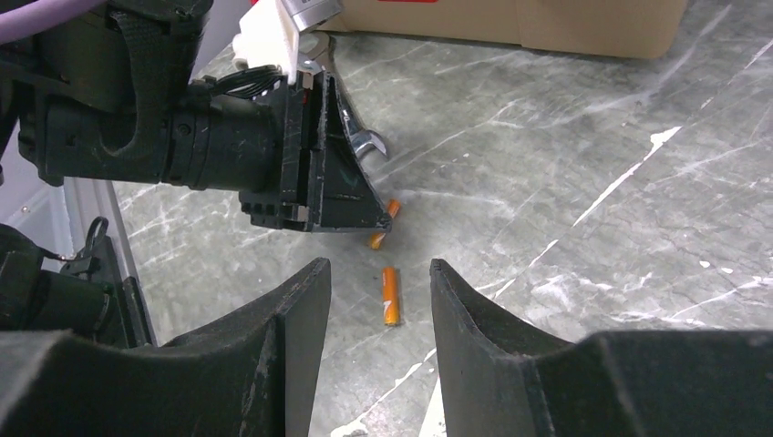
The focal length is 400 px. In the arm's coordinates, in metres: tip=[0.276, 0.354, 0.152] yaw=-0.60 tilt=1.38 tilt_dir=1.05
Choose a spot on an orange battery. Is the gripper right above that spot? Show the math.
Orange battery: pixel (390, 273)
Going straight down, the gripper lands at: (465, 338)
Gap right in the picture: about -0.051 m
Gap up in the picture: about 0.050 m
Picture right, in the arm's axes = (cos(yaw), sin(yaw)) = (cos(-0.60), sin(-0.60)) = (0.825, -0.565)
Picture up, in the arm's axes = (-sin(yaw), cos(yaw)) = (0.565, 0.825)
Move = gap right * picture right + gap up * picture up = -0.051 * (0.825, -0.565) + 0.050 * (0.565, 0.825) = (-0.014, 0.070) m
New position = tip + move = (0.276, 0.354) + (-0.014, 0.070) = (0.262, 0.424) m
Length of the move = sqrt((-0.014)^2 + 0.070^2) = 0.071 m
Lined up (within 0.02 m)? 0.071 >= 0.02, so no
